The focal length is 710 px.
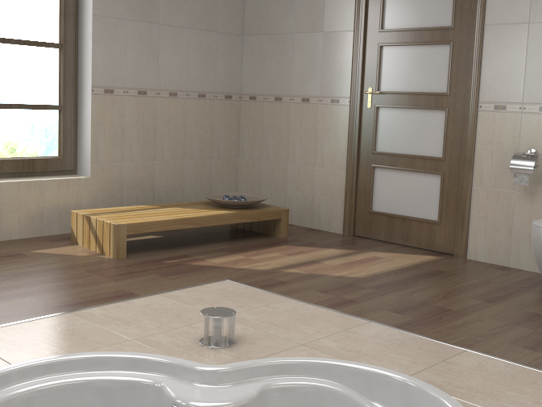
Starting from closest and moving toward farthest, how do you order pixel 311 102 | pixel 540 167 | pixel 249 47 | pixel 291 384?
pixel 291 384 → pixel 540 167 → pixel 311 102 → pixel 249 47

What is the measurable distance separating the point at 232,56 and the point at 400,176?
1912 mm

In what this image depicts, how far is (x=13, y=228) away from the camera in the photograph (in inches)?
193

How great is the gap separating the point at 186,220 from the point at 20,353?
2.06 metres

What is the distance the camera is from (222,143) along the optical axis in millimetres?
6202

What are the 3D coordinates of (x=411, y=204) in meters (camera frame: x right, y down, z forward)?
(1.03, 0.01, 5.19)

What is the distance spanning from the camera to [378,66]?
527cm

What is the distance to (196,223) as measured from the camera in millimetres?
4816

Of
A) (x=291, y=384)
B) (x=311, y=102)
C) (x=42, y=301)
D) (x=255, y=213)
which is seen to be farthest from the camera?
(x=311, y=102)

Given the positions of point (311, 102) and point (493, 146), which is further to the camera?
point (311, 102)

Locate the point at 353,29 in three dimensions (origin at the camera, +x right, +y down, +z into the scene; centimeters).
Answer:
(62, -132, 540)

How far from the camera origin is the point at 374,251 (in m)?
5.00

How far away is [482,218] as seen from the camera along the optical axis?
15.7ft

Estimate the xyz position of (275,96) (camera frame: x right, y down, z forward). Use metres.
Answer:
(0.04, -0.90, 6.00)

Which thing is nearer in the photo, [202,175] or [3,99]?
[3,99]

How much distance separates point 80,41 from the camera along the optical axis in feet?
17.2

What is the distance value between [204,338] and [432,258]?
2.36 metres

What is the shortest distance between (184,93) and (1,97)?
1.47m

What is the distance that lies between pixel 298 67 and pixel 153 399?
366 cm

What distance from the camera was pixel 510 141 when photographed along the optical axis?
4.60 m

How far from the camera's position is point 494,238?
4.74m

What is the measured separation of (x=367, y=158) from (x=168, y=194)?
1650 millimetres

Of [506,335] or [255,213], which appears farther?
[255,213]
